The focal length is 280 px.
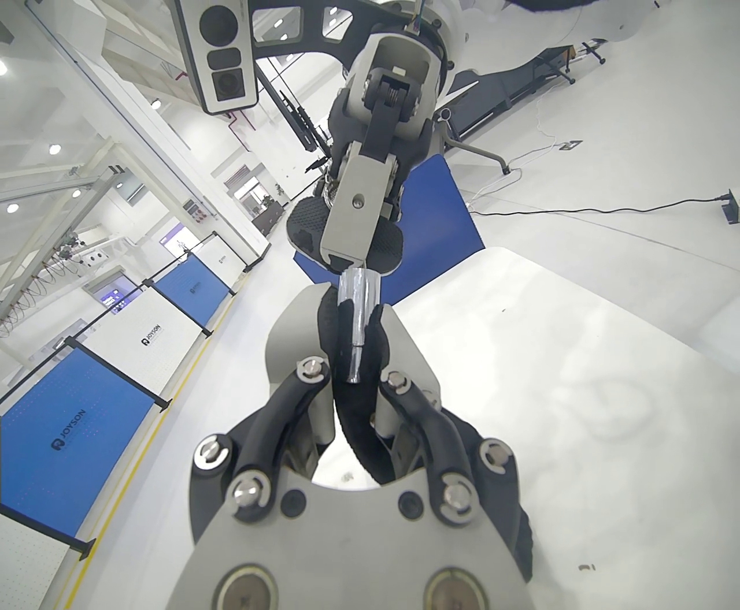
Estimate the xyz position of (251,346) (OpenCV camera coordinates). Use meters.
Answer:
(-1.053, 0.376, 2.828)

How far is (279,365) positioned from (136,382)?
378.7 cm

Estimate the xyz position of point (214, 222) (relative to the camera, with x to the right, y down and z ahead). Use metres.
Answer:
(-2.897, -1.822, 5.681)

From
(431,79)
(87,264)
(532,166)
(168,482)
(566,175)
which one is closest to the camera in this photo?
(431,79)

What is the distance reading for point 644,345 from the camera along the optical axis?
0.28 metres

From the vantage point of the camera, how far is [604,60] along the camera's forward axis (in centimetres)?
272.6

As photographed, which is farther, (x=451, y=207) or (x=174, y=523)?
(x=174, y=523)

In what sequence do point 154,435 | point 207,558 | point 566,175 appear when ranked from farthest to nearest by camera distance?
point 154,435, point 566,175, point 207,558

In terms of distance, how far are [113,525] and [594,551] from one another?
2.97 metres

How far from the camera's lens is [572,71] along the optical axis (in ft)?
10.11

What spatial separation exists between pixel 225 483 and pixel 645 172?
6.904ft

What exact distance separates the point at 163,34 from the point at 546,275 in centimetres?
657.3

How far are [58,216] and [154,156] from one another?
203.8cm

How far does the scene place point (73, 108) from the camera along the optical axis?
3700mm

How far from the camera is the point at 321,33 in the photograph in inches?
6.07

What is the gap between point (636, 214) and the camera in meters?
1.16

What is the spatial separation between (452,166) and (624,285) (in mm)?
2752

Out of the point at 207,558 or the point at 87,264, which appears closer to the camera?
the point at 207,558

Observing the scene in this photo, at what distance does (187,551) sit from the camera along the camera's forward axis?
1.29 meters

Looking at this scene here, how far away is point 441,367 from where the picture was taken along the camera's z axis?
0.44 m

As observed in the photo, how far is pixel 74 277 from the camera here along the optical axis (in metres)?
4.44

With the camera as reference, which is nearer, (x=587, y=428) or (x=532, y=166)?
(x=587, y=428)

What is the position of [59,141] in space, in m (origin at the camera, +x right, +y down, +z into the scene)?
(-4.681, -2.691, 3.932)
